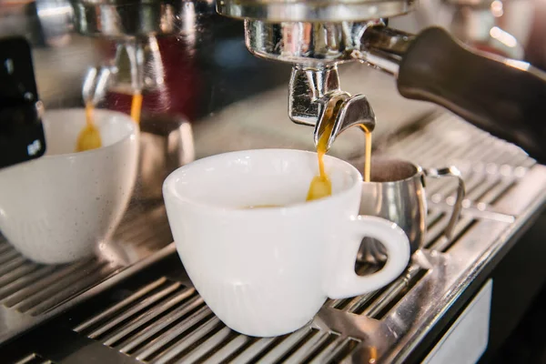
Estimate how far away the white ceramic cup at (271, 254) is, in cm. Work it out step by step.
Edges: (174, 242), (409, 242)
Physical size ~ 15.0 cm
Apparent size = 409 - 174 = 235 px
Focal length ~ 640 px
Distance = focal length * physical size / apparent size = 640 * 15.0 / 235 = 40.9 cm
